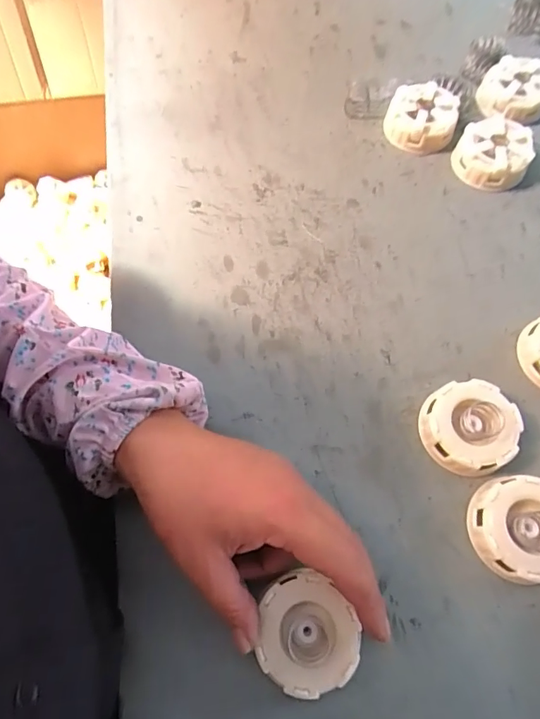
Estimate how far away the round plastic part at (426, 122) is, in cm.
42.4
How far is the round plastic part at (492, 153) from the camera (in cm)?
40.4
